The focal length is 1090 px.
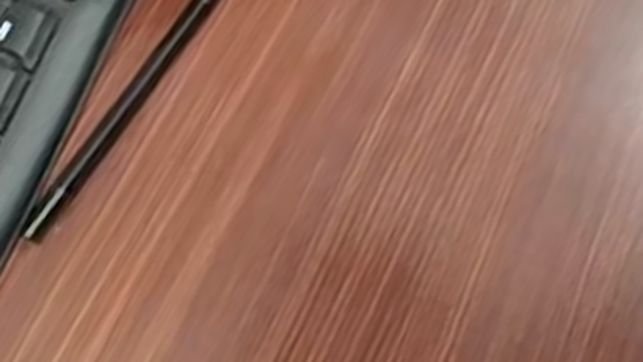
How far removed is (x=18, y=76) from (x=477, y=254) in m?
0.17

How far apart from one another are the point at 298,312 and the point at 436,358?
0.156ft

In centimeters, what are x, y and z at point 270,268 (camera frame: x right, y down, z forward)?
(-1.7, 2.9, 36.9)

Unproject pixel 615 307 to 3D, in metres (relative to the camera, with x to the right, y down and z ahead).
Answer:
(0.097, 0.042, 0.356)

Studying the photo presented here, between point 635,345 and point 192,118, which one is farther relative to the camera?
point 192,118

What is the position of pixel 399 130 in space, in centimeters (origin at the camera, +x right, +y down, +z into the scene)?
(2.7, -1.8, 38.5)

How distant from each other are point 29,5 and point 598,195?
0.684 ft

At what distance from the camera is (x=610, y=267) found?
361mm

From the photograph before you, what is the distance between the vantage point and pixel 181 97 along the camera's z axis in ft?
1.29

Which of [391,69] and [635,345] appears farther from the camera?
[391,69]

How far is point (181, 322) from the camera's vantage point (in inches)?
14.37

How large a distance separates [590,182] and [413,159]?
62mm

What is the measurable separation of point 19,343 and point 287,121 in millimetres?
115

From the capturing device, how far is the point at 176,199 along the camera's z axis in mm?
382

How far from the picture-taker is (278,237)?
373 mm

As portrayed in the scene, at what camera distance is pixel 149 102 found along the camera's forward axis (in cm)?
39.5

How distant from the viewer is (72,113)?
1.279ft

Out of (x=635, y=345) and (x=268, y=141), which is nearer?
(x=635, y=345)

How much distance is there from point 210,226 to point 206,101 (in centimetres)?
4.7

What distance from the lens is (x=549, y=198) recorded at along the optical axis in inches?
14.66

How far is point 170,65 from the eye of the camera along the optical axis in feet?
1.31
